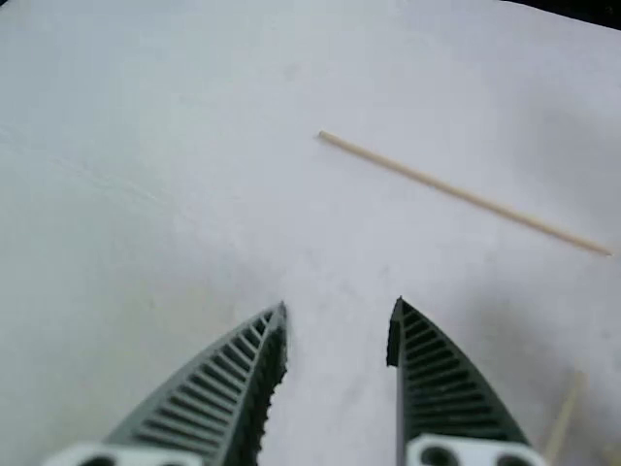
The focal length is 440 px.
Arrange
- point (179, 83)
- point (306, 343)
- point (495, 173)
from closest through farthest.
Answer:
point (306, 343) < point (495, 173) < point (179, 83)

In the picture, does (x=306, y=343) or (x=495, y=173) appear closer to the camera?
(x=306, y=343)

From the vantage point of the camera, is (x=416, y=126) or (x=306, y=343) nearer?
(x=306, y=343)

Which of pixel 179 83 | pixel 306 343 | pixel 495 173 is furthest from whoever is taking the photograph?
pixel 179 83

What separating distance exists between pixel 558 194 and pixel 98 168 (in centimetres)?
29.0

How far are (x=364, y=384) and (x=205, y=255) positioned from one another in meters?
0.114

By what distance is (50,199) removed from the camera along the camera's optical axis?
281 mm

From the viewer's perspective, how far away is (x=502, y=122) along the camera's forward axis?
29.2 cm

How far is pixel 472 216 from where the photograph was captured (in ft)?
0.844

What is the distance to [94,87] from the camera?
0.331 metres

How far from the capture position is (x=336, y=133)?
29.5 cm

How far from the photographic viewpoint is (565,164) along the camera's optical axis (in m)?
0.273

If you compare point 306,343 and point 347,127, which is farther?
point 347,127

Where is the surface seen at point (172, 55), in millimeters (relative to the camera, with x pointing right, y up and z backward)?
(-109, 137, -344)

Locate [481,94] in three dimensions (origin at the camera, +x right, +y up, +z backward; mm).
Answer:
(118, 95, -307)

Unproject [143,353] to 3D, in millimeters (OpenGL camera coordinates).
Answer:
(-87, -63, -227)

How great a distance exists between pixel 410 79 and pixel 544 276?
0.544 feet

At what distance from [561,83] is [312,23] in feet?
0.627

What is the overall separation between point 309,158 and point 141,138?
0.118 metres

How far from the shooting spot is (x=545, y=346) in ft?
0.714

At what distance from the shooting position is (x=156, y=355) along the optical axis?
8.91 inches

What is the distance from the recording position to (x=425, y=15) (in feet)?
1.158

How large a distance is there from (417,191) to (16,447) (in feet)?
0.819
